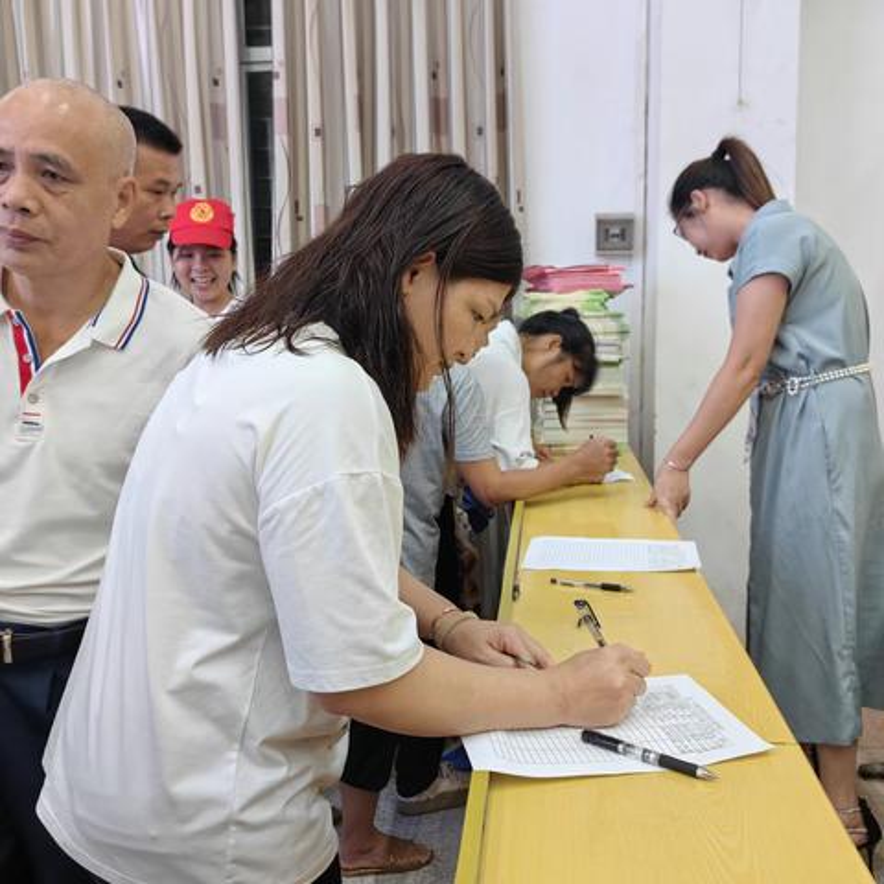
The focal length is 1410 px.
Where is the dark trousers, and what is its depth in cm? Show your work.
Pixel: (393, 744)
Opposite edges: (382, 789), (452, 501)
Span in pixels = √((452 − 382)² + (789 − 501)²) = 296 px
True span ≈ 51.0 cm
Depth = focal length × true span ÷ span in pixels = 1410 × 51.0 ÷ 296 = 242.9 cm
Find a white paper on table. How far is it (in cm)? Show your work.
Pixel: (645, 728)
Opposite edges: (472, 761), (748, 728)
Span in pixels = √((748 − 472)² + (761 − 728)²) = 278 px
True span ≈ 29.2 cm
Depth = focal length × true span ÷ span in pixels = 1410 × 29.2 ÷ 278 = 148.1 cm
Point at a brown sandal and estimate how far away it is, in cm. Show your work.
Pixel: (393, 860)
Opposite edges: (341, 873), (431, 849)
Span in pixels = √((431 − 341)² + (873 − 849)²) = 93 px
True span ≈ 15.5 cm
Depth = focal length × true span ÷ span in pixels = 1410 × 15.5 ÷ 93 = 235.0 cm
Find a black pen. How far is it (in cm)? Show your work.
Pixel: (647, 756)
Opposite edges: (581, 735), (717, 778)
Span in pixels = √((717 − 581)² + (778 − 735)²) = 143 px
True span ≈ 14.8 cm
Depth = focal length × true span ÷ span in pixels = 1410 × 14.8 ÷ 143 = 145.9 cm
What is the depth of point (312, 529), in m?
1.257
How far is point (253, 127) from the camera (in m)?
3.308
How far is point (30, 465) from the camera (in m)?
1.569
